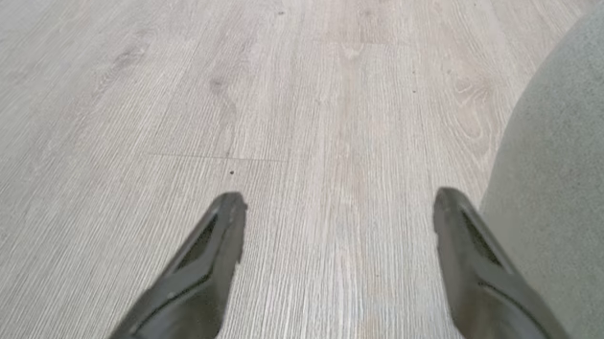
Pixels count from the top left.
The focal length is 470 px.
Q: What depth would a depth sensor at the camera report for the point at (321, 274)? Use centimeters. A rough figure will do.
A: 53 centimetres
Q: For the log: distance between the point at (321, 274) and the point at (138, 49)? Use centimeters. A rough figure will do.
A: 54 centimetres
Q: How far into the scene is the point at (383, 263), counting from the camera? Use centimeters. A rough figure will do.
A: 53 centimetres
Q: Give me the range from the camera to the point at (587, 154). Use centimeters. A rough figure will do.
A: 24 centimetres
Q: What's the depth to the point at (589, 69)? Use centimeters. A rough figure will do.
A: 26 centimetres
Q: depth from camera for the point at (118, 38)
Use centimeters. A rough figure will do.
A: 87 centimetres
Q: What depth does the camera see the point at (138, 49) at? Use centimeters. A rough figure will do.
A: 84 centimetres
Q: Depth to the point at (160, 100), please. Use centimeters. A rough figure will do.
A: 74 centimetres
